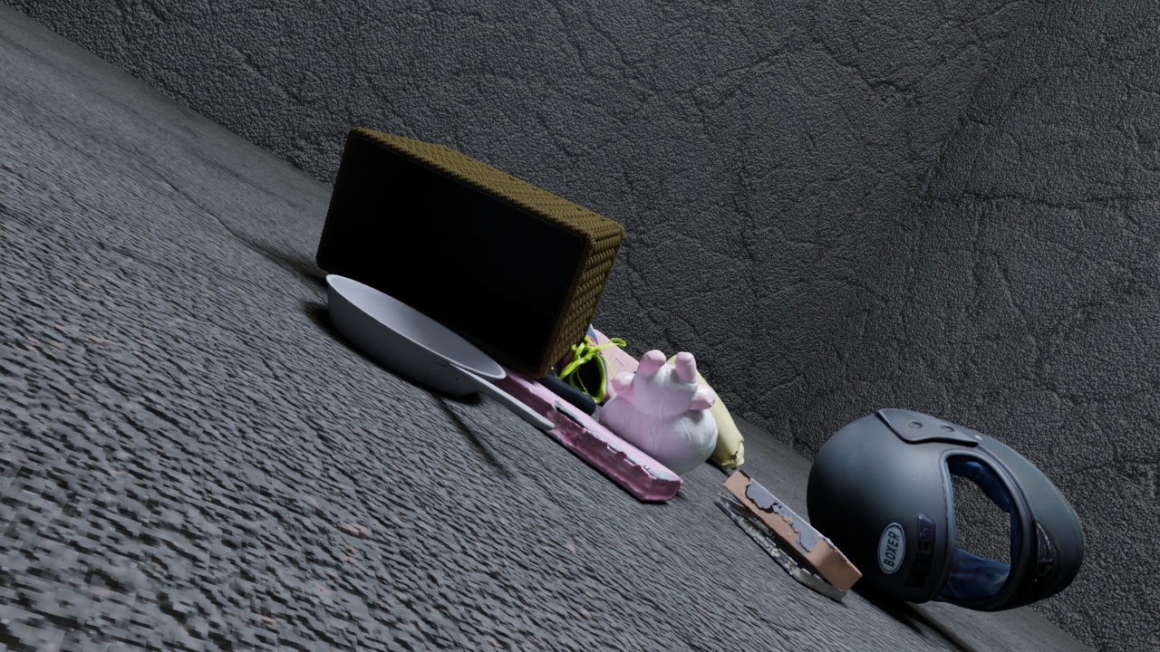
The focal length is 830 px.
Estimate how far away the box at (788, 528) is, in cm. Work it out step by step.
Edges: (723, 484), (850, 588)
Physical size ≈ 19.4 cm
Size in pixels = √((850 - 723)² + (588 - 484)²) = 164 px
Distance = focal length × physical size / size in pixels = 830 × 19.4 / 164 = 98.2 cm
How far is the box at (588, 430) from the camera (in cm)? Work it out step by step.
Edges: (500, 381), (673, 497)
Physical size ≈ 22.6 cm
Size in pixels = √((673 - 500)² + (497 - 381)²) = 208 px
Distance = focal length × physical size / size in pixels = 830 × 22.6 / 208 = 90.2 cm
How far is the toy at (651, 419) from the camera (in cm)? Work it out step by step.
Edges: (615, 376), (716, 442)
Physical size ≈ 13.8 cm
Size in pixels = √((716 - 615)² + (442 - 376)²) = 121 px
Distance = focal length × physical size / size in pixels = 830 × 13.8 / 121 = 94.7 cm
